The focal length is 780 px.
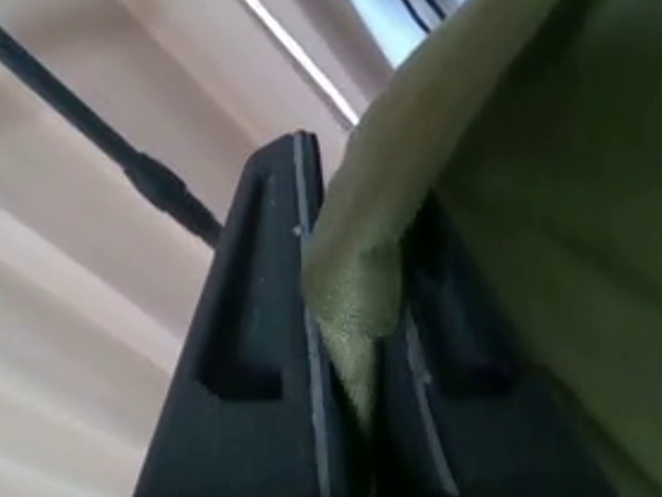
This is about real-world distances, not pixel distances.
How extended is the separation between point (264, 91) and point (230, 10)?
12.7 centimetres

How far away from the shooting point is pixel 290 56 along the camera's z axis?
89.7 centimetres

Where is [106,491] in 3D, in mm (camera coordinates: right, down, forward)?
(-425, 452, 1454)

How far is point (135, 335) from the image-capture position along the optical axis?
1184 mm

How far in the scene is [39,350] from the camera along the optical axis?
1152 mm

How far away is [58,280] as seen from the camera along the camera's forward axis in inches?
41.81

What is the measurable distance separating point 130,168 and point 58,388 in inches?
28.25

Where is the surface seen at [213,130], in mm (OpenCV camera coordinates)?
(-154, -151, 985)

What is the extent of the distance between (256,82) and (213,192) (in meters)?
0.16

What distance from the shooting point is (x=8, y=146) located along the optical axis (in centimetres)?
89.0

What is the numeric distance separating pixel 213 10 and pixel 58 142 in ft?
0.81

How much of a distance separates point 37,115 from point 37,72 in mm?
353

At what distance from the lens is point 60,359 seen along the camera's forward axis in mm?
1179

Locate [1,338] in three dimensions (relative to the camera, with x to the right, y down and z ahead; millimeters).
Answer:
(-484, 131, 1112)

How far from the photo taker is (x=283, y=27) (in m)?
0.86

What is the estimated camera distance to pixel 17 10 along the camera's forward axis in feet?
2.54

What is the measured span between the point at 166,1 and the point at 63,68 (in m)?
0.14

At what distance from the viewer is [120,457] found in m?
1.39
